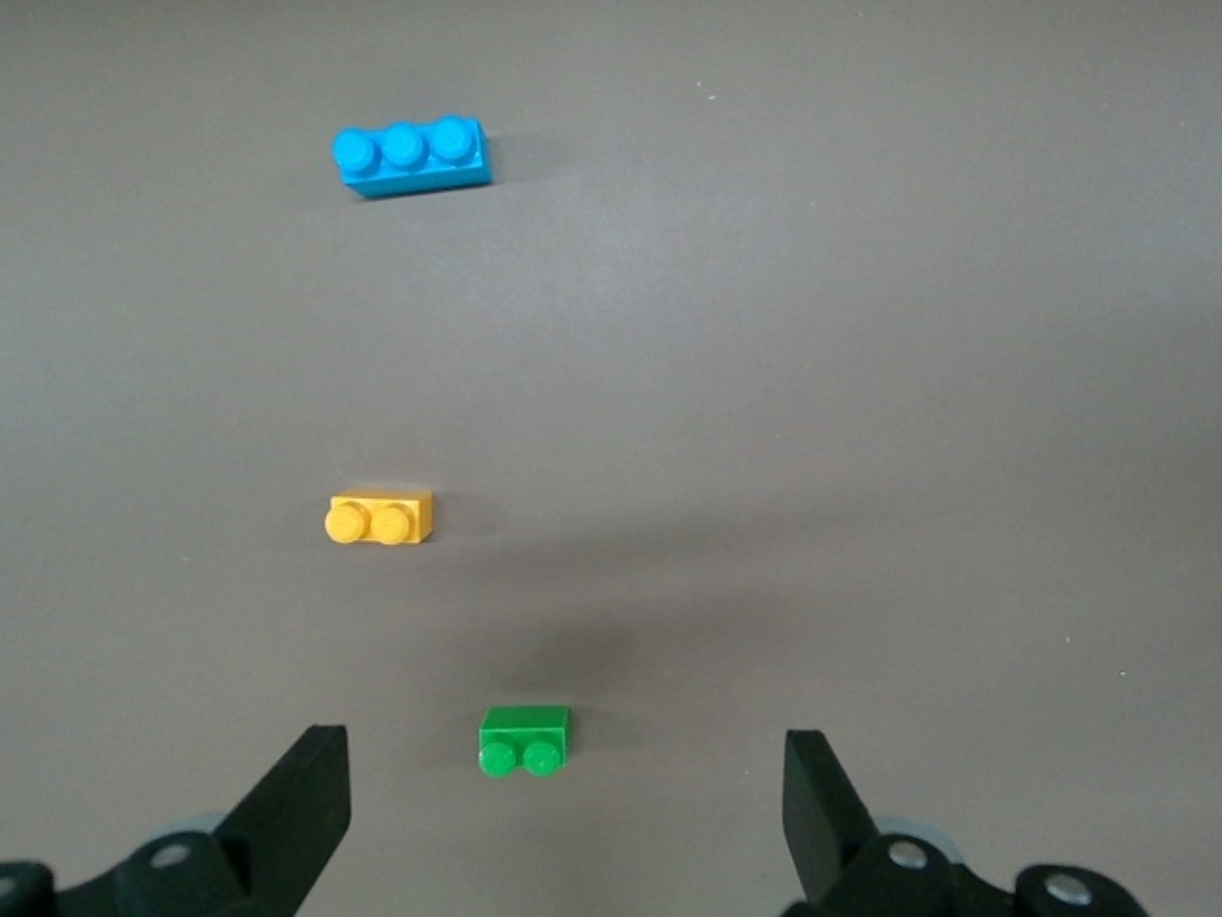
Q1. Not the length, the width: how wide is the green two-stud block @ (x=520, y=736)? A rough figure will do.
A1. About 6 centimetres.

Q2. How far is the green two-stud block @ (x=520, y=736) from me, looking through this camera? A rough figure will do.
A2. About 54 centimetres.

